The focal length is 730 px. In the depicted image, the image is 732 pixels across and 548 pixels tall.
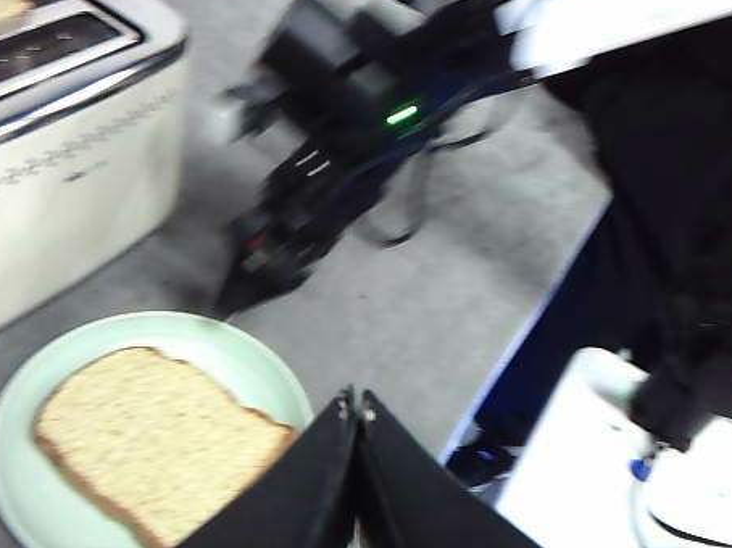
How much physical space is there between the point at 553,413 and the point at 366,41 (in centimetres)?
34.1

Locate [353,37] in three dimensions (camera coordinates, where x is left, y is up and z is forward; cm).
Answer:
(0.7, 13.1, 40.6)

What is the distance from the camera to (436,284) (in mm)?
665

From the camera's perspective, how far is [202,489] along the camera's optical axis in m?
0.452

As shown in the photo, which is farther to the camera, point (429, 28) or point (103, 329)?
point (103, 329)

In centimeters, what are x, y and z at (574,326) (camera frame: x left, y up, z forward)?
(-27.5, -6.9, 97.1)

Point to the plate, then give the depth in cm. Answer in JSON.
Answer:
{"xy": [13, 429], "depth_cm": 45.9}

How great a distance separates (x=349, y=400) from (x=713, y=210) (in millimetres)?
767

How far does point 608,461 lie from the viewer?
1.883 ft

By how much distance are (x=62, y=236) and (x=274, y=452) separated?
0.669ft

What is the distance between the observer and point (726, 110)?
30.14 inches

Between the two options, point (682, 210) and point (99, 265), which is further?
point (682, 210)

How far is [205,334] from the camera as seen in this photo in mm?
542

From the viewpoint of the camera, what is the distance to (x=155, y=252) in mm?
601

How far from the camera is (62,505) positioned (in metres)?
0.446

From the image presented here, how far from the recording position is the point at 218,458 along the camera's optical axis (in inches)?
18.50

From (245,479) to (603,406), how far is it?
310 mm

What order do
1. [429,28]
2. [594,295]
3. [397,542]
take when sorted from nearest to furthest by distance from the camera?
[397,542] → [429,28] → [594,295]
